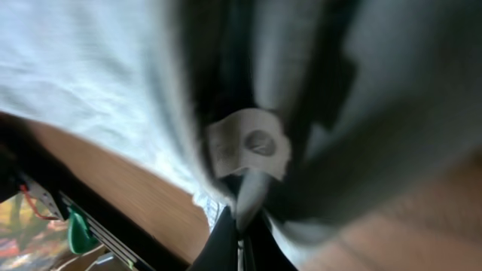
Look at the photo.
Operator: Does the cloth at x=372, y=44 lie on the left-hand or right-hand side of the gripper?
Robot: right
